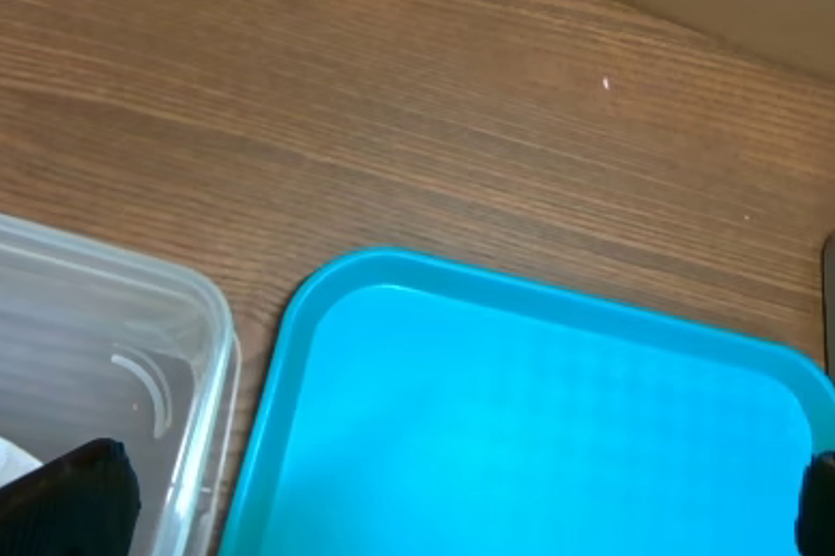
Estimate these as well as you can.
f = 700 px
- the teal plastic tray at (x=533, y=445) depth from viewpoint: 13 inches
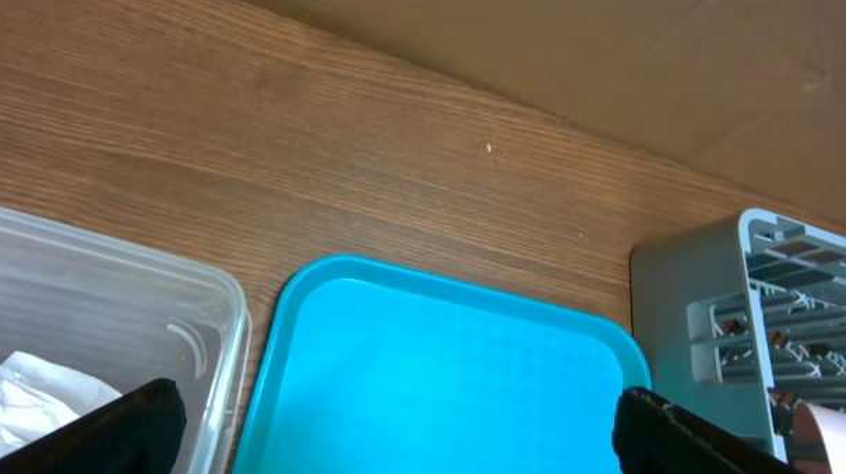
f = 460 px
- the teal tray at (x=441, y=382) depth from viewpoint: 13 inches
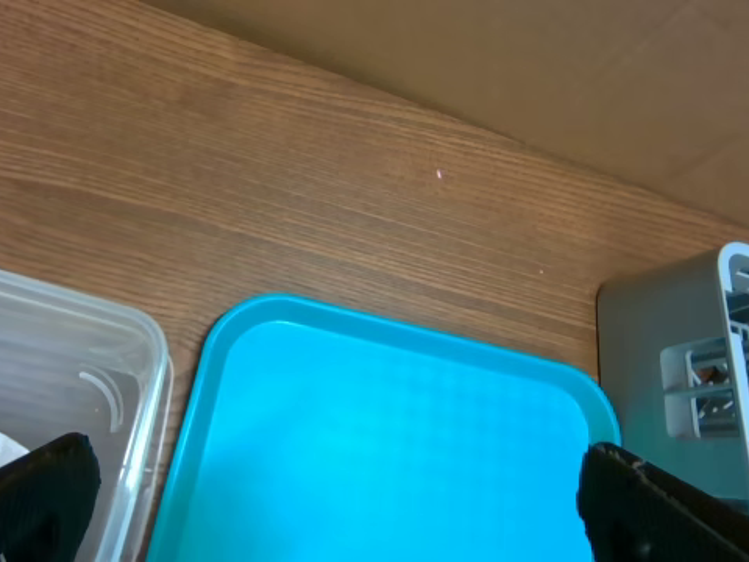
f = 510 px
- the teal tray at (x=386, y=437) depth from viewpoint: 13 inches
